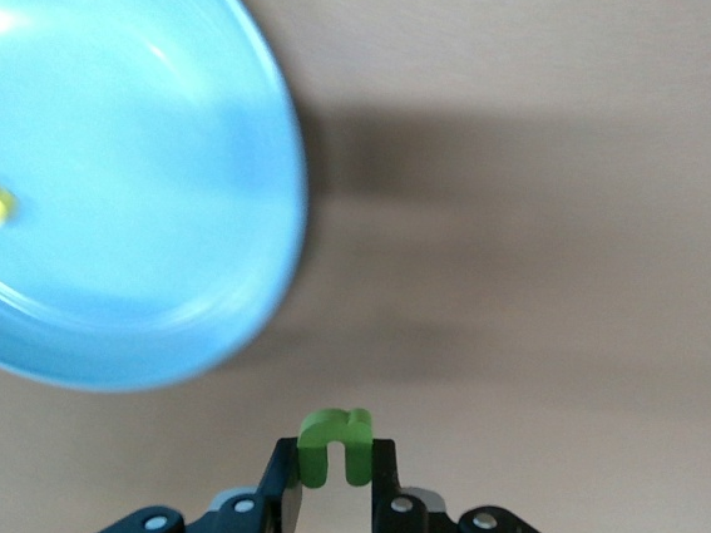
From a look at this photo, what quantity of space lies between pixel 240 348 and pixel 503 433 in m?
0.141

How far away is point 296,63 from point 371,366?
138 millimetres

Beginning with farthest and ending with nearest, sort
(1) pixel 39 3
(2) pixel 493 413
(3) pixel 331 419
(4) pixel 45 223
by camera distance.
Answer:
(2) pixel 493 413 → (4) pixel 45 223 → (1) pixel 39 3 → (3) pixel 331 419

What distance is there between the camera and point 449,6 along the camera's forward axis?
172 mm

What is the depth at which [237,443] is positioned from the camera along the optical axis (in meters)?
0.261

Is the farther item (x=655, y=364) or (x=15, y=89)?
(x=655, y=364)

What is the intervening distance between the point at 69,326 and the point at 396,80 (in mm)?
181

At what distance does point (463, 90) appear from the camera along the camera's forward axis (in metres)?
0.183

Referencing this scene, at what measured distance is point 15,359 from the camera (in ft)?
0.724

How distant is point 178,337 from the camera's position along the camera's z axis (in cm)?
21.7

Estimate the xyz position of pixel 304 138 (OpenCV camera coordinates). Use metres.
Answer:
(-0.020, -0.050, 0.193)

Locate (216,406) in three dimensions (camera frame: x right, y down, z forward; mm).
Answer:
(-72, 73, 251)

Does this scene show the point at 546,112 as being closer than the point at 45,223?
Yes

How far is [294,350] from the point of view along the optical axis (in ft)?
0.768

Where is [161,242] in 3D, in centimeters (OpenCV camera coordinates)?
(-8.3, -1.0, 20.9)

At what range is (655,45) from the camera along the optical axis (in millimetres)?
172

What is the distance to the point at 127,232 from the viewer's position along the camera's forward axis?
209 mm

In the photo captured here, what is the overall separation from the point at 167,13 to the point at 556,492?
0.952 ft

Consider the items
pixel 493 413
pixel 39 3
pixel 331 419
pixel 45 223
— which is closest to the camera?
pixel 331 419

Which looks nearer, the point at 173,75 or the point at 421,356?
the point at 173,75

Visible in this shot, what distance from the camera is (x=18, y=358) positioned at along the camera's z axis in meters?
0.221

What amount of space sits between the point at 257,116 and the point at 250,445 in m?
0.174

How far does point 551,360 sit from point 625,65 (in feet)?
0.422
